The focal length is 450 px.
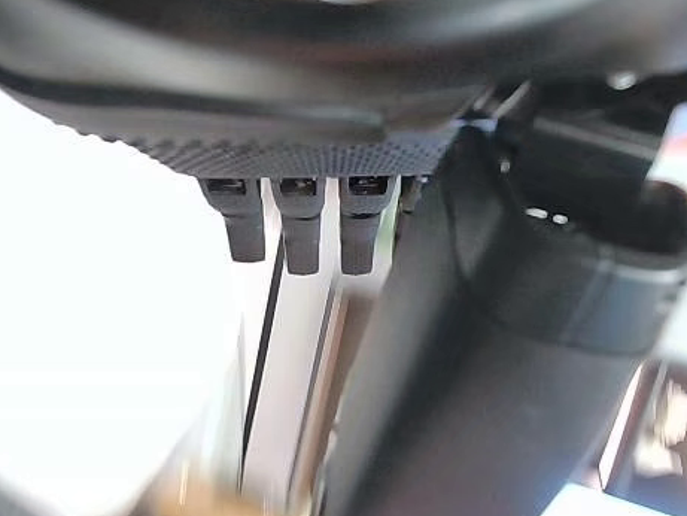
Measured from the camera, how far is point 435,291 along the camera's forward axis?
0.185 ft

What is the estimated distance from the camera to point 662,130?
0.176ft

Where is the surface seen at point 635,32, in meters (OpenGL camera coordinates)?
(0.029, 0.023, -0.049)

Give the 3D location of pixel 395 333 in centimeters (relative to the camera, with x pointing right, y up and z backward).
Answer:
(0.8, -1.1, -6.4)

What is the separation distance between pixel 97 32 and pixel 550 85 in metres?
0.051

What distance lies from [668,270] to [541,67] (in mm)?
26

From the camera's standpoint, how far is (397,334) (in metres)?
0.064

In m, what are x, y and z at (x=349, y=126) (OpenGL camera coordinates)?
(0.001, 0.018, -0.062)

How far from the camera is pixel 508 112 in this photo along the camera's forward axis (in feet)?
0.189

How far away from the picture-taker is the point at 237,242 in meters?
0.173

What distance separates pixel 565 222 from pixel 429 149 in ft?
0.089

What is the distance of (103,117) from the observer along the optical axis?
0.061 m

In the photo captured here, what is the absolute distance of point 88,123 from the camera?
6.2 centimetres

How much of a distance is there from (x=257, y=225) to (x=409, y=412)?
0.379 ft

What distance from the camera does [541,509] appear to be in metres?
0.068

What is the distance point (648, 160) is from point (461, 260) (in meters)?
0.024

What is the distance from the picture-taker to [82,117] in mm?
61
